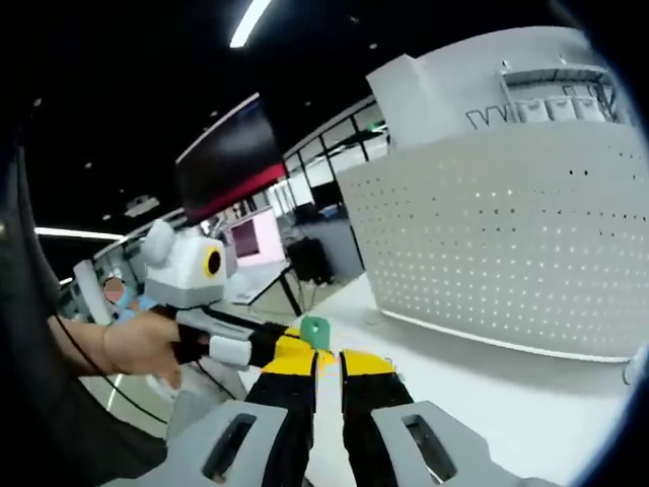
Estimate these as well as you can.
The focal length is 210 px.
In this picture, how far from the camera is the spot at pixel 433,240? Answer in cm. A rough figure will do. 34 cm
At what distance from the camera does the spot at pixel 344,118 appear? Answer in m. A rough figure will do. 3.63 m
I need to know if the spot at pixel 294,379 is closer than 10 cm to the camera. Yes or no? yes
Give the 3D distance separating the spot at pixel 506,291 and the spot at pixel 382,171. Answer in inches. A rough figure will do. 12 in
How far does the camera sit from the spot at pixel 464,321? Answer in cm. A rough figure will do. 34 cm
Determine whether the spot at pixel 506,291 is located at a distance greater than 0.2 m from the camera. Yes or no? yes
